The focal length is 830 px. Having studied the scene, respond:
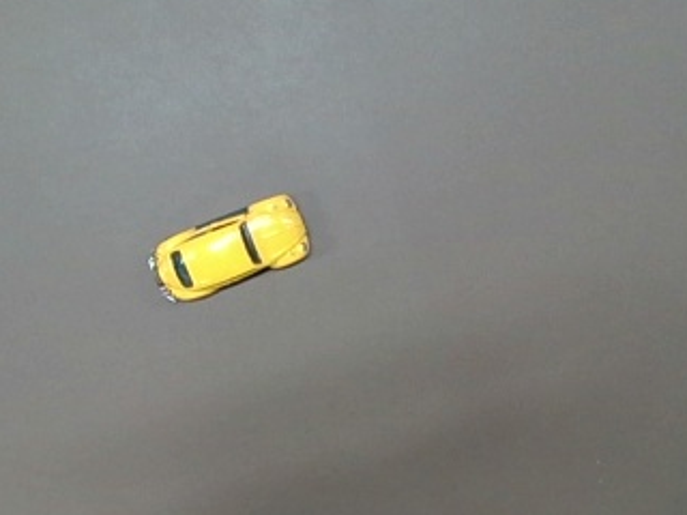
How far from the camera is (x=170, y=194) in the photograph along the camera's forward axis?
0.58 meters

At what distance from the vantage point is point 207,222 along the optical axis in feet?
1.92

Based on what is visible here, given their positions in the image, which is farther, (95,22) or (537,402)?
(537,402)

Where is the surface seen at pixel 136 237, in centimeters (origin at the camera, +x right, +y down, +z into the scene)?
(-14.6, -1.4, 58.4)

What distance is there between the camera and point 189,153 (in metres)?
0.58

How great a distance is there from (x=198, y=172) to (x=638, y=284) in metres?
0.32

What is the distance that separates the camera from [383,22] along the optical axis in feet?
1.90

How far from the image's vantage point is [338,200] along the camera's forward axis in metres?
0.59

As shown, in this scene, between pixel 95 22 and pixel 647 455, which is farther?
pixel 647 455

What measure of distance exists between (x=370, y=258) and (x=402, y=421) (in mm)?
123

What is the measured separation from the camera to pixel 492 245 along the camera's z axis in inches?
23.49

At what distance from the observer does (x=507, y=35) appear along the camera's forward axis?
0.58 meters

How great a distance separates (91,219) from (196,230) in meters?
0.08

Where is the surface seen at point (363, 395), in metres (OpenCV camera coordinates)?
(0.015, 0.102, 0.603)

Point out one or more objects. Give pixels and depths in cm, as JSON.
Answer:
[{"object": "car", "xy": [230, 247], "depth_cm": 55.7}, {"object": "brown table", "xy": [649, 153], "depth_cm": 59.5}]

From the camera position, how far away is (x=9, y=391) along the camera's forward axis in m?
0.59

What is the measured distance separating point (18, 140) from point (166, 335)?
16.7 cm
